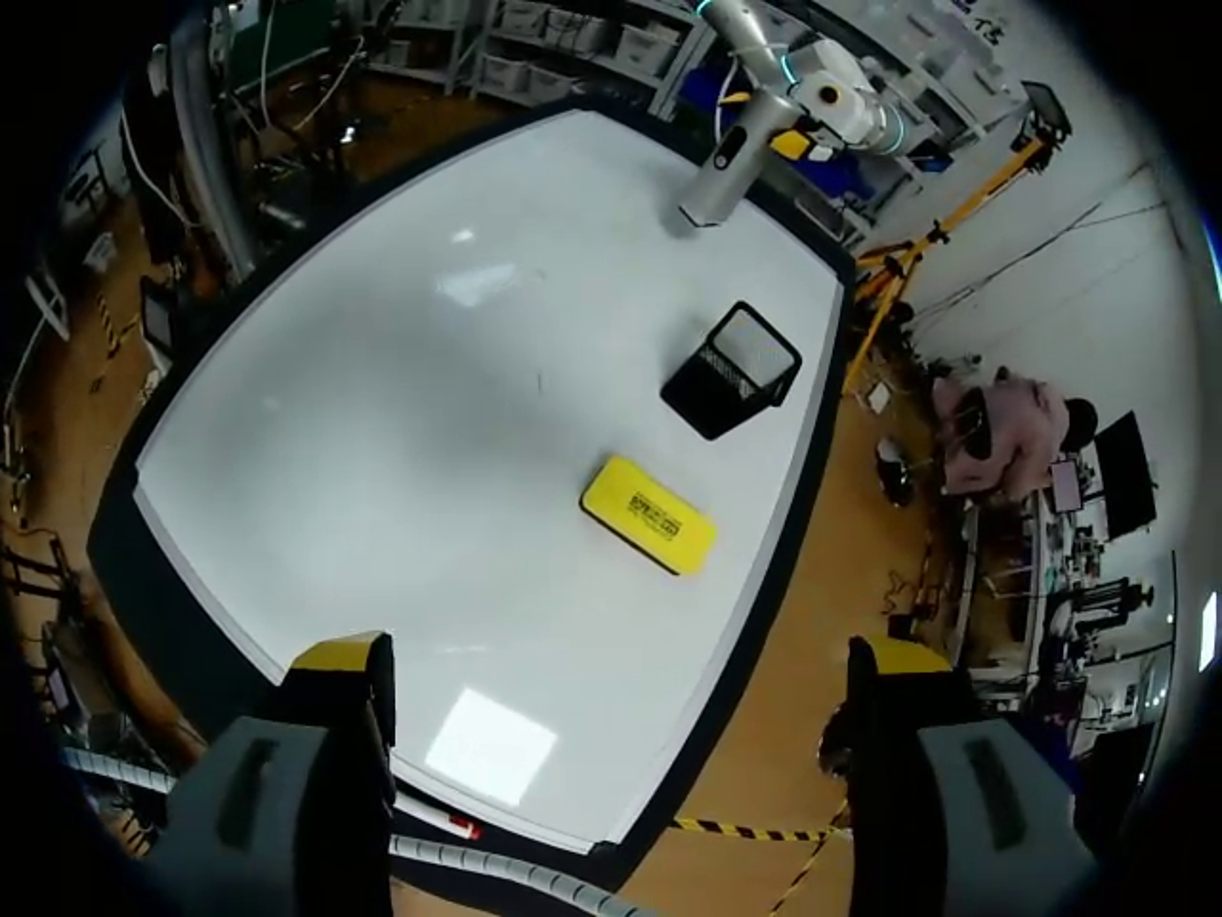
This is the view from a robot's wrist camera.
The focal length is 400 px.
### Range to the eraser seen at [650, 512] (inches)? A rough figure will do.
12

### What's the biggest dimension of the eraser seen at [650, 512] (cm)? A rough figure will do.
11

